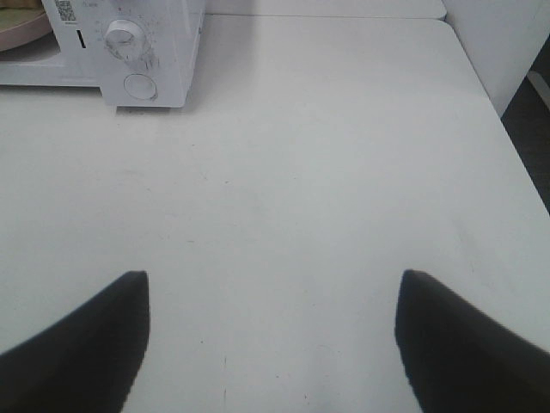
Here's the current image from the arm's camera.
From the lens, point (27, 238) is about 40.6 cm away.
Between point (500, 212) and point (460, 70), the nearer to the camera turns out to be point (500, 212).
The real-world distance between the control panel seen at (142, 52) and point (358, 127) is approximately 25.7 cm.
In this image, the depth of the control panel seen at (142, 52) is roughly 44.1 cm.
Measured from the camera, point (358, 127) is 51.8 cm away.
Point (67, 57) has a depth from the camera of 45.6 cm.
Measured point to point, point (460, 70) and point (27, 238) are 56.6 cm apart.
The estimated distance from point (67, 57) to point (252, 391) is 37.7 cm.
